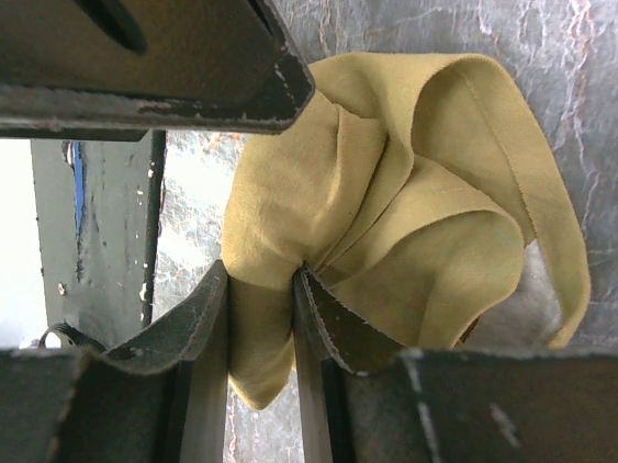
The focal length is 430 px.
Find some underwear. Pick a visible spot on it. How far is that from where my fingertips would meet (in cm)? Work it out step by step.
Where the fingertips would meet: pixel (265, 273), depth ≈ 14.9 cm
Underwear: pixel (416, 224), depth ≈ 11.2 cm
Forward = object depth - fingertip depth = 11.2 - 14.9 = -3.7 cm
Right of the fingertips ≈ 4.0 cm
Down from the fingertips ≈ -1.8 cm
Distance = √(forward² + right² + down²) = √((-3.7)² + 4.0² + (-1.8)²) = 5.7 cm
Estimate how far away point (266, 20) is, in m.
0.07
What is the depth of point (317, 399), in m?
0.08
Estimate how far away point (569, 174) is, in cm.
9.9
